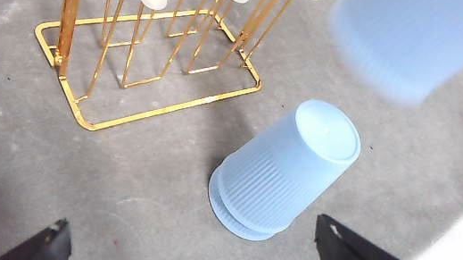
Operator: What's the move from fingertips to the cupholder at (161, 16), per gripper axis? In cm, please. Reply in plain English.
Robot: To get to the cupholder at (161, 16): 4.0 centimetres to the left, 3.0 centimetres up and 40.3 centimetres forward.
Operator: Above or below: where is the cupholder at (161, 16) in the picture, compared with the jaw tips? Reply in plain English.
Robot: In the picture, the cupholder at (161, 16) is above the jaw tips.
